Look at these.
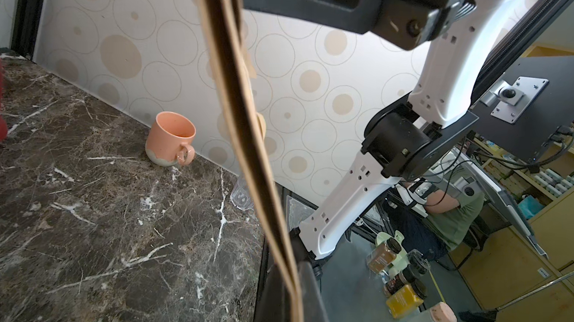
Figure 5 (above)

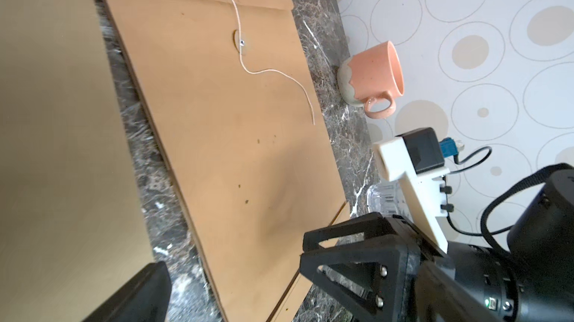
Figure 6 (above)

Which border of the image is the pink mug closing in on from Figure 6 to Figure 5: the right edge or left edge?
left edge
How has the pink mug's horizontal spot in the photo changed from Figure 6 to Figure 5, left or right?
left
